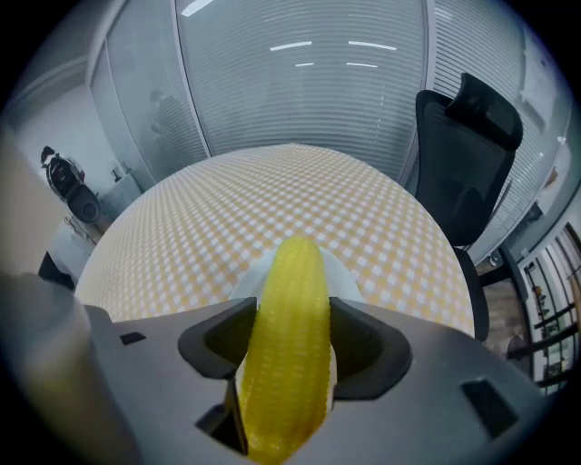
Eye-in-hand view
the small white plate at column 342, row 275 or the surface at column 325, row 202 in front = The small white plate at column 342, row 275
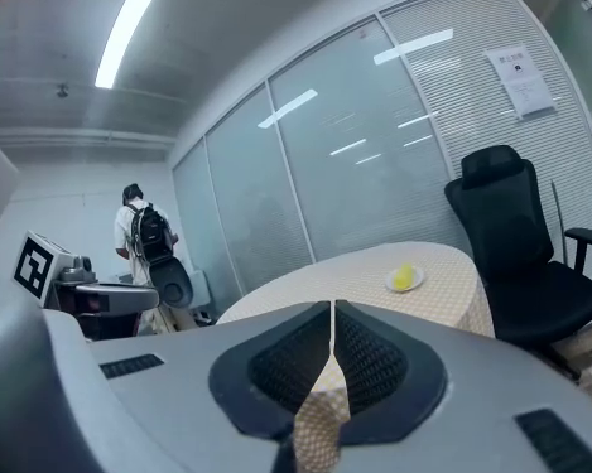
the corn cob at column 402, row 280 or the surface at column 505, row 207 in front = The corn cob at column 402, row 280
